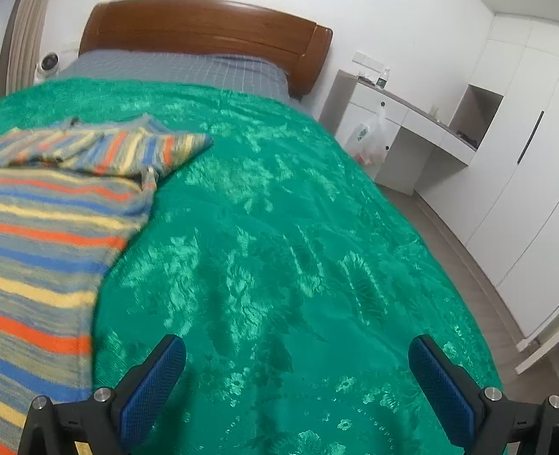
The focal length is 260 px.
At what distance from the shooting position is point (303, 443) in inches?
3.94

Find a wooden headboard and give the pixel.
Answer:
(206, 25)

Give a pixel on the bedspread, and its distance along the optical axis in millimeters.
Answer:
(293,244), 236 millimeters

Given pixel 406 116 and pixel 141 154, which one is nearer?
pixel 141 154

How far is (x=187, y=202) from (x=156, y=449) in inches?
8.22

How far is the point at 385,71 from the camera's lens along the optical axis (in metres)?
1.376

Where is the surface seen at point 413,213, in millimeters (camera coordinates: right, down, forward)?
(1095, -141, 1977)

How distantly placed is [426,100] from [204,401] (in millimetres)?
2437

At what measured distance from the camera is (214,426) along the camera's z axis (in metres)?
0.097

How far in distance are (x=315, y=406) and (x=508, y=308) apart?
5.903 ft

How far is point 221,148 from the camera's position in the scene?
14.82 inches

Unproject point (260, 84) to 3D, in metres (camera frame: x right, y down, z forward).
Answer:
(-0.109, -0.753, 1.239)

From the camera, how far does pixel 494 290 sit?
4.215 feet

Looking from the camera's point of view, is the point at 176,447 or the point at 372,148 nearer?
the point at 176,447

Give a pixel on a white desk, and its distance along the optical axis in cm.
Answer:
(400, 124), 147.9 cm

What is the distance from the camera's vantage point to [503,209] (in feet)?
4.336

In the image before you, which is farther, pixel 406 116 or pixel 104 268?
pixel 406 116

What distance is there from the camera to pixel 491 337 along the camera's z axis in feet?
3.295

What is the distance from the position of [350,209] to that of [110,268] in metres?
0.269

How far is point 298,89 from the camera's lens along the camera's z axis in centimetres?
160.8
